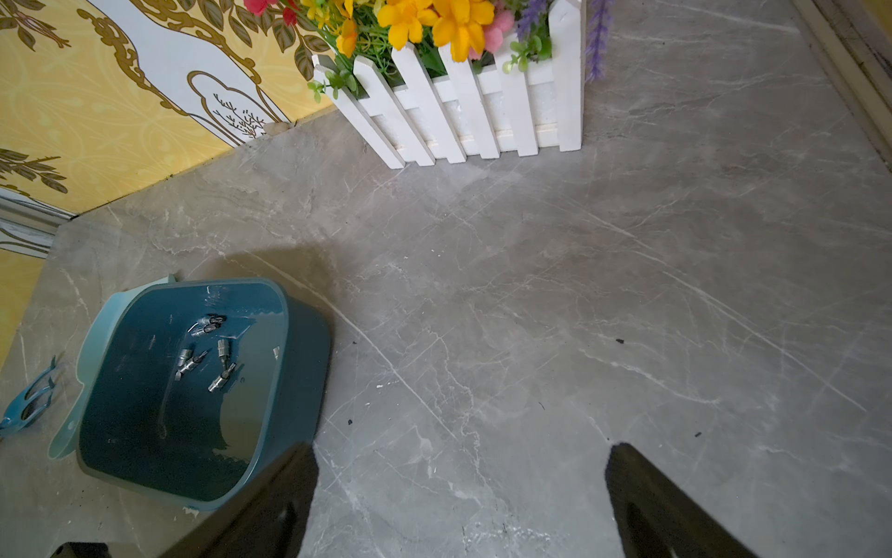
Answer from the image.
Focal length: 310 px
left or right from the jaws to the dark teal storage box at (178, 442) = left
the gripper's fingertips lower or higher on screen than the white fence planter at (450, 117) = lower
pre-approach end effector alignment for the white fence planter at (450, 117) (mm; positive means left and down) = [+7, -84]
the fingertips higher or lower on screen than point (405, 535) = higher
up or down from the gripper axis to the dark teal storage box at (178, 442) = down
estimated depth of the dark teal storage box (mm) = 336
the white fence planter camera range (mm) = 279
